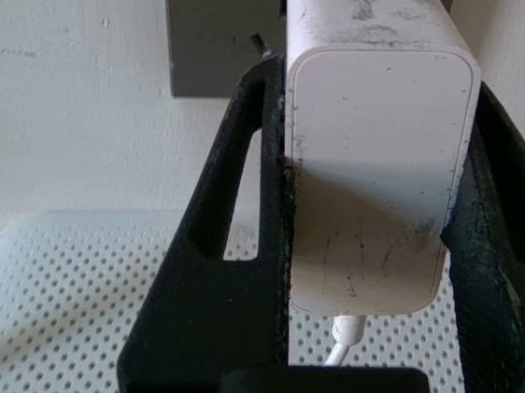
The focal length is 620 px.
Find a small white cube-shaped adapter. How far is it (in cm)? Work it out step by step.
Position in the image: (385, 77)
Edges: (286, 133), (469, 133)
Span in the image = 469 - 286 = 183 px
True span ≈ 2.7 cm
Distance from the camera = focal length * true span / span in the image = 620 * 2.7 / 183 = 9.1 cm
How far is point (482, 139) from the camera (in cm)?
10.0
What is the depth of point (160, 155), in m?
0.228
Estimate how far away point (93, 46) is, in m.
0.197
